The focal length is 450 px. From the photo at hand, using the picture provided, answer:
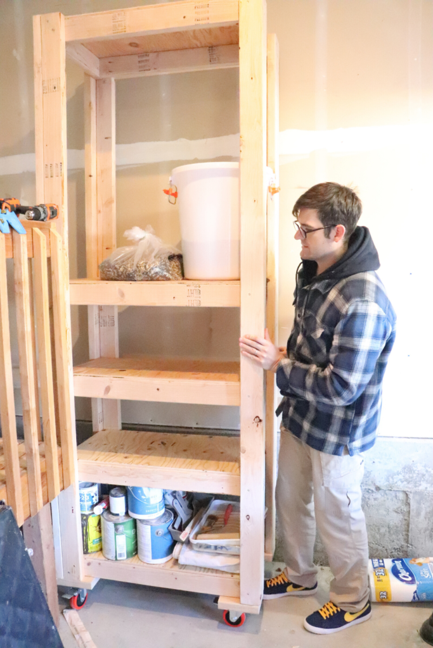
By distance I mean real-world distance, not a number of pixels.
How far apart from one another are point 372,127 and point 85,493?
1835 mm

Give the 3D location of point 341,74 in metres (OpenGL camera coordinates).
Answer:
(0.50, 1.01, -1.82)

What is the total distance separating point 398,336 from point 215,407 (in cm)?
85

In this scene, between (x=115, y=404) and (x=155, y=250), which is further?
(x=115, y=404)

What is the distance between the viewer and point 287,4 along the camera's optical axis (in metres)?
1.83

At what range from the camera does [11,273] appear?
226cm

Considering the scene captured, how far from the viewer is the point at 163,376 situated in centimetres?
159

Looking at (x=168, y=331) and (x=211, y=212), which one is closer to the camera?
(x=211, y=212)

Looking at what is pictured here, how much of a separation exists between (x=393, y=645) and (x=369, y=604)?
16 centimetres

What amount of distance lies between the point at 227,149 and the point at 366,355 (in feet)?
3.52

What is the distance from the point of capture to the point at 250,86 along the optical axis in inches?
56.0

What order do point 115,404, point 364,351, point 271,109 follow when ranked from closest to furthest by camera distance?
point 364,351 → point 271,109 → point 115,404

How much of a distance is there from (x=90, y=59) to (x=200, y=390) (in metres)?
1.35

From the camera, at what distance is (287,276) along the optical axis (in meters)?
1.94

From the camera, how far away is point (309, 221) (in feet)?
4.95

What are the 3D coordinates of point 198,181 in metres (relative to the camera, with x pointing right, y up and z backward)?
(-0.06, 0.47, -1.50)

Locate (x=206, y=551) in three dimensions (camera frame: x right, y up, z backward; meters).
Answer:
(-0.04, -0.84, -1.66)

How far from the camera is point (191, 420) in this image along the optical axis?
6.85 feet

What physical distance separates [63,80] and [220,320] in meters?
1.09

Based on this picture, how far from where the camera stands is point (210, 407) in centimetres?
206

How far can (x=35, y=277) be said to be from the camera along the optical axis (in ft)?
4.61

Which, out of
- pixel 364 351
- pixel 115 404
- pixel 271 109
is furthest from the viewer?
pixel 115 404

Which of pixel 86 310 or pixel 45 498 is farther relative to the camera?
pixel 86 310
